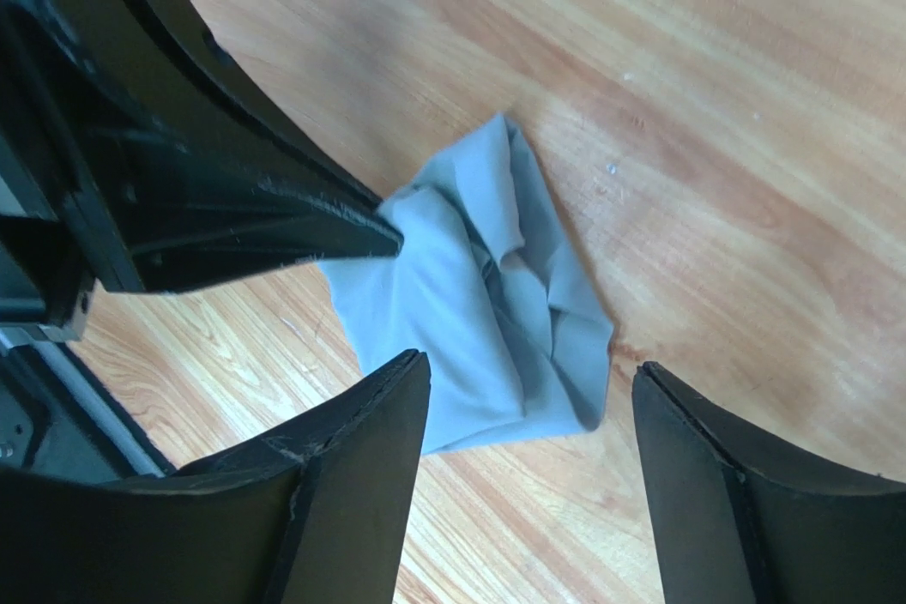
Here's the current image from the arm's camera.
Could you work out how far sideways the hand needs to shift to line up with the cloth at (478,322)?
Left by 1.7 centimeters.
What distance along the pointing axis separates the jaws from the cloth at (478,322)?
3.1 centimeters.
